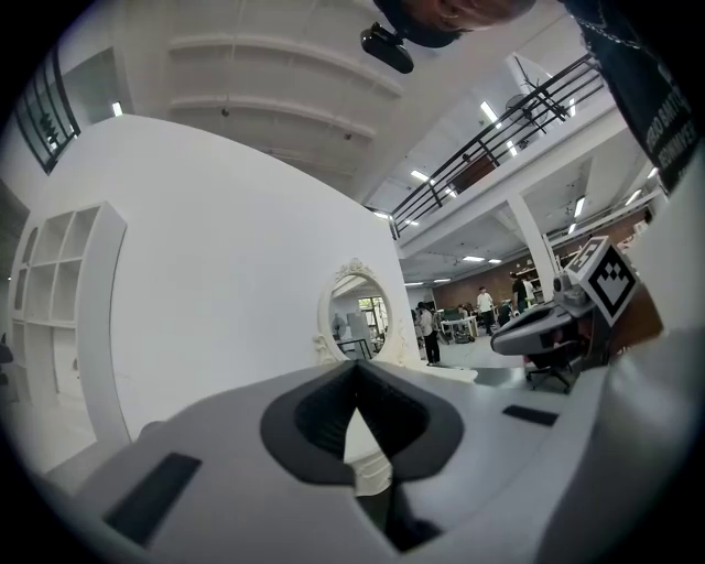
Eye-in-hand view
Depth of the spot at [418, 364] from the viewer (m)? Around 1.010 m.
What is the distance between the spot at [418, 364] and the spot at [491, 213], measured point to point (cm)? About 269.2 cm apart.
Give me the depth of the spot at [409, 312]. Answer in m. I'd estimate 1.249 m.
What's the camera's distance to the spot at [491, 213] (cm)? It's roughly 211.5 cm from the lens.
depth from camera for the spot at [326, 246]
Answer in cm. Around 107.7 cm.
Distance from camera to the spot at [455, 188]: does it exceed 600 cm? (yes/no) no
